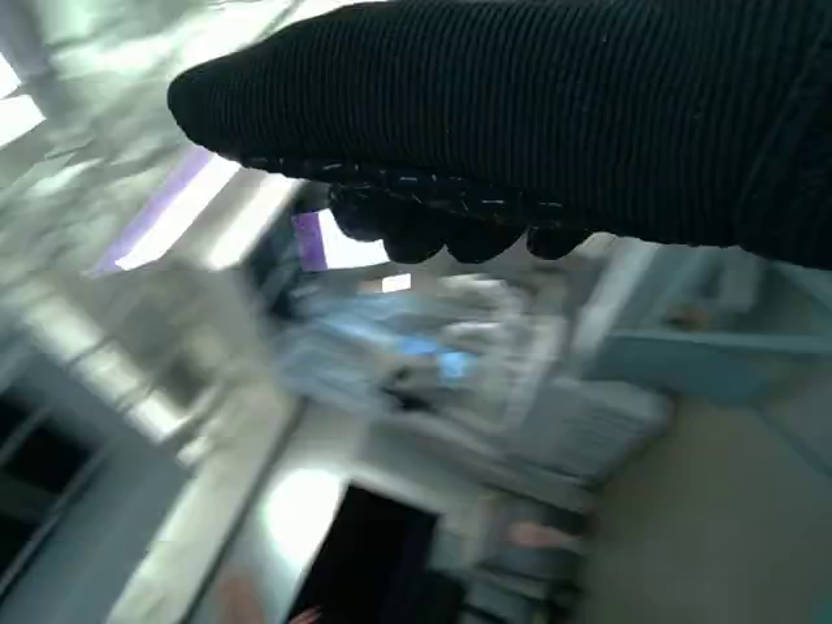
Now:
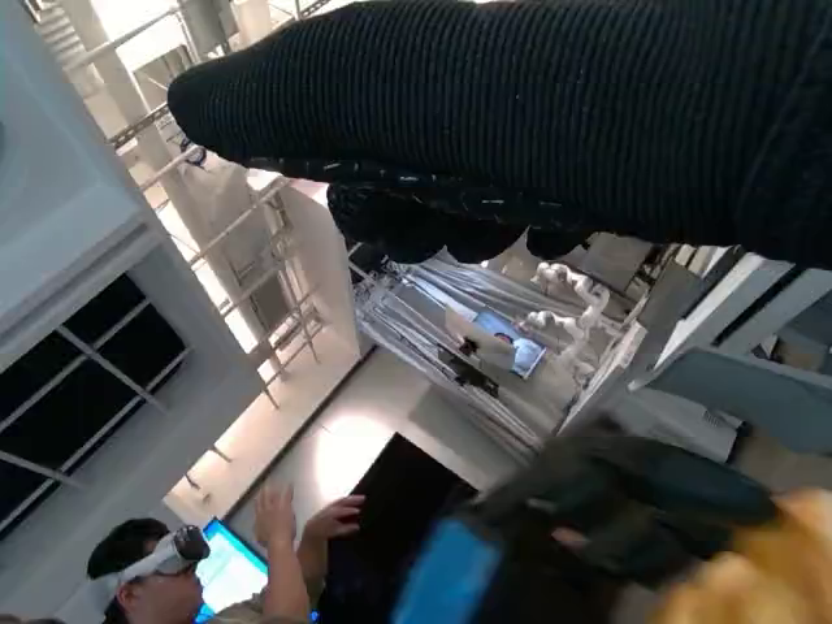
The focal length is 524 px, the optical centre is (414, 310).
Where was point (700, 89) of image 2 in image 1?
on the gripper
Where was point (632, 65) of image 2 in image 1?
on the gripper
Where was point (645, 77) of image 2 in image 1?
on the gripper
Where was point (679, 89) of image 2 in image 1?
on the gripper
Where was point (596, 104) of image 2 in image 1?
on the gripper
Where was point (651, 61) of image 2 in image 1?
on the gripper
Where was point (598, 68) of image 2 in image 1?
on the gripper
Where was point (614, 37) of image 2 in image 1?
on the gripper
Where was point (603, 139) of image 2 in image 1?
on the gripper
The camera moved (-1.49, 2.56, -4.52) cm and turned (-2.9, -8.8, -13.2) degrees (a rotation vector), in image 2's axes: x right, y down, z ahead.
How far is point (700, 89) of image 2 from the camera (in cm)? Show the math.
Same point in image 1: it moves with the camera, so can't triangulate
Depth ~ 6.5 cm
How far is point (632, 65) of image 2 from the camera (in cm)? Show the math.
Same point in image 1: it moves with the camera, so can't triangulate
Depth ~ 6.7 cm
